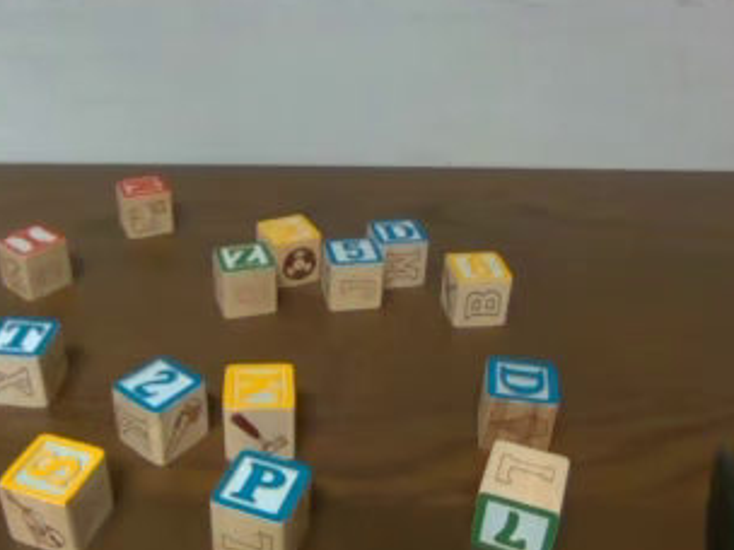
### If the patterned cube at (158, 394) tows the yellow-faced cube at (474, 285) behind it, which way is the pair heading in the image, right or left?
left

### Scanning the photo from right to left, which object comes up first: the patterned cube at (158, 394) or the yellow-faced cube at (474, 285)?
the yellow-faced cube

